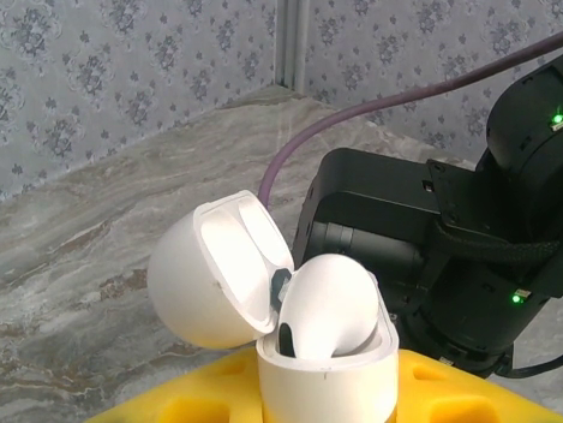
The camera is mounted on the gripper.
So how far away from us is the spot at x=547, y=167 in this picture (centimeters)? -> 15.3 centimeters.
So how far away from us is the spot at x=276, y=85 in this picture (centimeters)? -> 84.3 centimeters.
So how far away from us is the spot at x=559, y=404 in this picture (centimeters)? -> 37.4 centimeters.
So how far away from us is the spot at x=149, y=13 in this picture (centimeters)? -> 61.5 centimeters.
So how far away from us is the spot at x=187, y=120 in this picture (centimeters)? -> 73.2 centimeters.
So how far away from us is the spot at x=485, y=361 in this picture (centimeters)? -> 21.7 centimeters.
